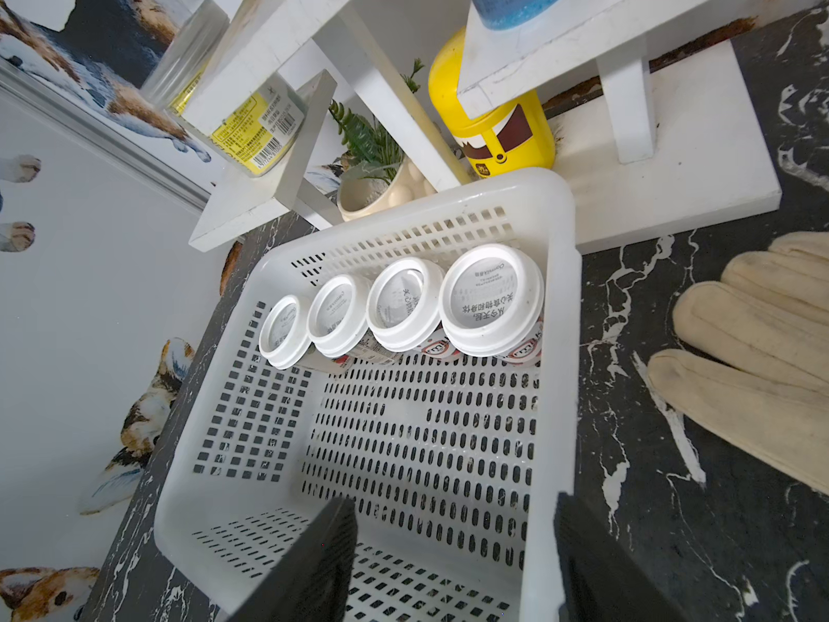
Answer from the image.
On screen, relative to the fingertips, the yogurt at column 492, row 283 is higher.
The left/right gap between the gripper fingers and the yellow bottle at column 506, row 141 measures 3.9 cm right.
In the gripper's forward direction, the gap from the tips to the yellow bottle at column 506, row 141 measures 24.6 cm.
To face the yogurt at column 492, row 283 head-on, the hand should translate 2.4 cm right and 0.1 cm up.
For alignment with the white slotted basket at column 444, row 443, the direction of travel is left.
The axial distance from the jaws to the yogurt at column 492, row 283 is 15.6 cm.
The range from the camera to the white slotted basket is 28.9 cm.
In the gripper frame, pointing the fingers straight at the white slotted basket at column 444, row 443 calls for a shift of 1.0 cm left and 13.0 cm down.
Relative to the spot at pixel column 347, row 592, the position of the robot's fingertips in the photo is higher.
